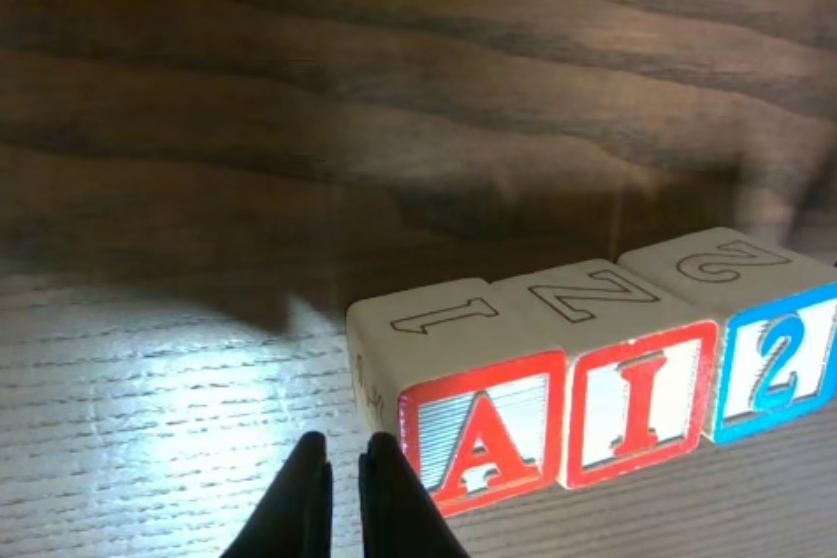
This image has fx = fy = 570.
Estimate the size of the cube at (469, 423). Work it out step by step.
Actual size ≈ 4.1 cm
Edges: (439, 283), (487, 503)
Size in the image = √((487 − 439)² + (503 − 283)²) = 225 px
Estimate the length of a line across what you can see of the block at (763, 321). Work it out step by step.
Actual size ≈ 4.0 cm
Edges: (717, 229), (809, 410)
Size in the image = √((809 − 717)² + (410 − 229)²) = 203 px
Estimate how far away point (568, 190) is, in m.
0.116
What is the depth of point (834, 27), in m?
0.119
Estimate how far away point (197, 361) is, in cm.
10.8
